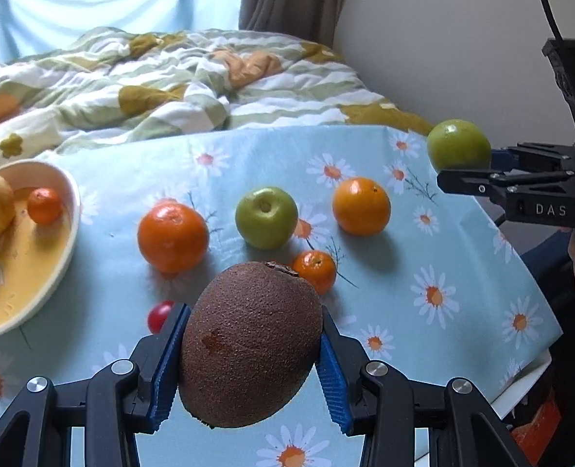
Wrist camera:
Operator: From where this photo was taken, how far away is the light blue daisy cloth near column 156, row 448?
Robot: About 15.3 cm.
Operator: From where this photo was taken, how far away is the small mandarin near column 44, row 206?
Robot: About 20.3 cm.
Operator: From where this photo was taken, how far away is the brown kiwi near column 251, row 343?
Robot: About 8.7 cm.
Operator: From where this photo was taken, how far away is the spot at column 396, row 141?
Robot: About 42.4 cm.
